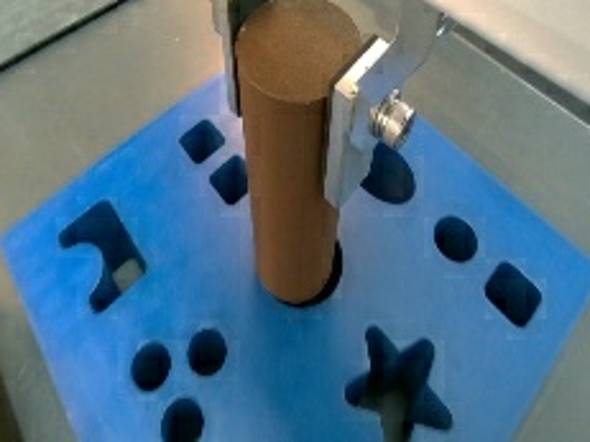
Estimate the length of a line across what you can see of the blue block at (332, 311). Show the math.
Physical span ≈ 26.9 cm
Edges: (29, 311), (581, 311)
Span in the image = 581 - 29 = 552 px
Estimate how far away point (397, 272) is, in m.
0.20
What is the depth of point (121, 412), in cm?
17.4
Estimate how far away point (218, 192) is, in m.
0.24
